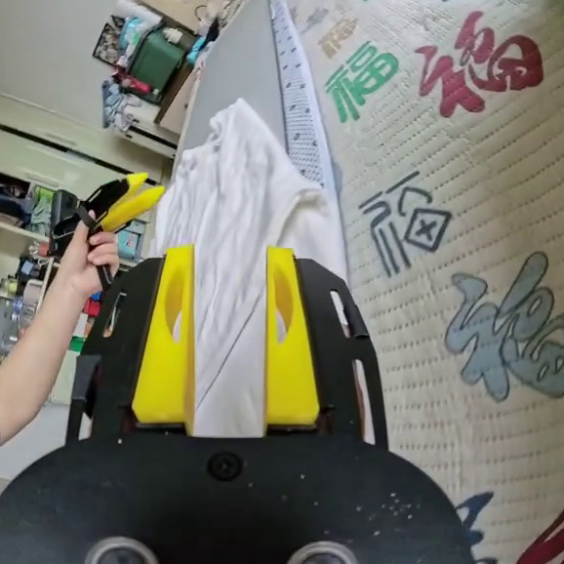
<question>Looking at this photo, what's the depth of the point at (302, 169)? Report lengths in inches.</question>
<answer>13.3 in.</answer>
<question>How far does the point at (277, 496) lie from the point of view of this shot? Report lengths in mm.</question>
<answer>44 mm.</answer>
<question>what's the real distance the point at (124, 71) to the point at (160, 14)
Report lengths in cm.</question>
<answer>55.9 cm.</answer>
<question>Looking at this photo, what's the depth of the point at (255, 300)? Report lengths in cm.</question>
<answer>30.6 cm.</answer>
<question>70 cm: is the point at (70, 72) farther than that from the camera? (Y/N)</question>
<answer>Y.</answer>
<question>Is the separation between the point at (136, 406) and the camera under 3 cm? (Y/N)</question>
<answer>N.</answer>
